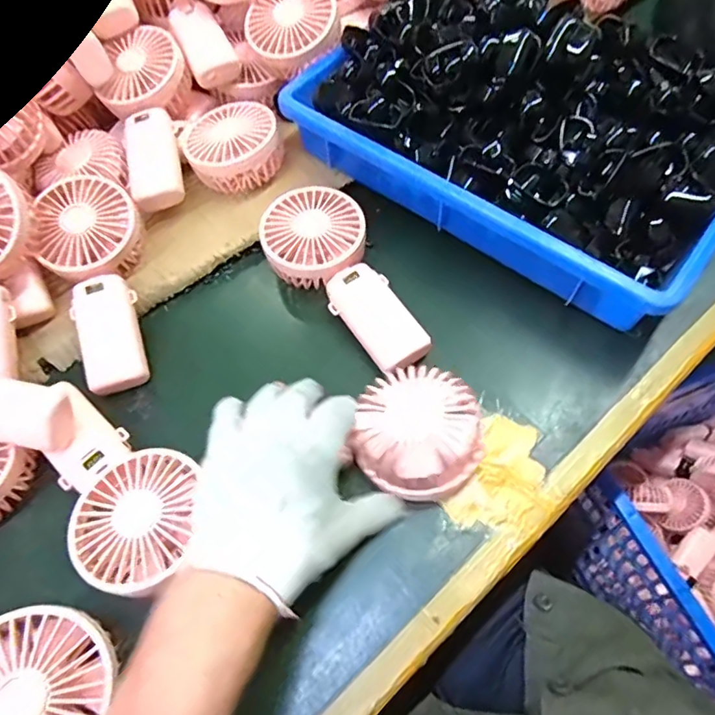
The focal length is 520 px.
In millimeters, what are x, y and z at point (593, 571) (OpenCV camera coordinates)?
(385, 350, 846)

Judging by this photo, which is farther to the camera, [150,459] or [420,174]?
[420,174]

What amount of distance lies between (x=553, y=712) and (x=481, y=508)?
0.442 ft

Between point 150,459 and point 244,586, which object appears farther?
point 150,459

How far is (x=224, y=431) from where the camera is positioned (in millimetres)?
337

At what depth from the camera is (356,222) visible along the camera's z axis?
43.5 centimetres

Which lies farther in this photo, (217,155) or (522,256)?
(217,155)

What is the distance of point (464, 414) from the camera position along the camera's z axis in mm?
333

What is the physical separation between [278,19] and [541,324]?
0.364 m

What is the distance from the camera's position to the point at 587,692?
33.9cm

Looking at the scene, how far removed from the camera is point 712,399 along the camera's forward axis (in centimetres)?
92.1

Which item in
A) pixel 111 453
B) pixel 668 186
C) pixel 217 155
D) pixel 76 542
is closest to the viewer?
pixel 76 542

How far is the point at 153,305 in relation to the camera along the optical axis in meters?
0.454

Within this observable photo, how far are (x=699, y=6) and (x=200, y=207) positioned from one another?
557 mm

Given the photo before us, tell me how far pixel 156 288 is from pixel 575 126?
14.81 inches

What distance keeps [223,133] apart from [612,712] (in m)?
0.533

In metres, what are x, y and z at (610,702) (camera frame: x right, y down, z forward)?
(0.164, 0.224, 0.335)

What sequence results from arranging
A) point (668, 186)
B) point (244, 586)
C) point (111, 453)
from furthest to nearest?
point (668, 186) → point (111, 453) → point (244, 586)

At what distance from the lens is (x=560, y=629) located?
40.8 centimetres

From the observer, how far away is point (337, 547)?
0.997 feet

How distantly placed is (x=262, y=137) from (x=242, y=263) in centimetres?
11.3

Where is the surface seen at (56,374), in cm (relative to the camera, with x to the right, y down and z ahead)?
(-25.2, 1.4, 43.3)

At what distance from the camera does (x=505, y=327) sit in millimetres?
418
